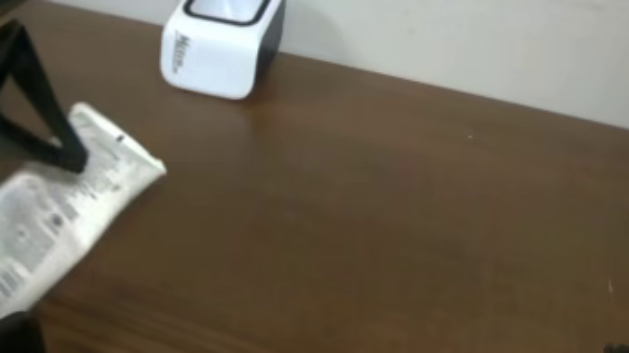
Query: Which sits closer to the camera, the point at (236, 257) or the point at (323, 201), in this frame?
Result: the point at (236, 257)
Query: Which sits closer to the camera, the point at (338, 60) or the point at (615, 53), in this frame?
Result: the point at (615, 53)
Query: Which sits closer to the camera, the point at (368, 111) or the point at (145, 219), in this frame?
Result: the point at (145, 219)
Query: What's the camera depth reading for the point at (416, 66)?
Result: 612 millimeters
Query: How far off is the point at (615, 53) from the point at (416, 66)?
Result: 194 millimeters
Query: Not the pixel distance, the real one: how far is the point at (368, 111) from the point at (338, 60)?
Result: 111 millimeters
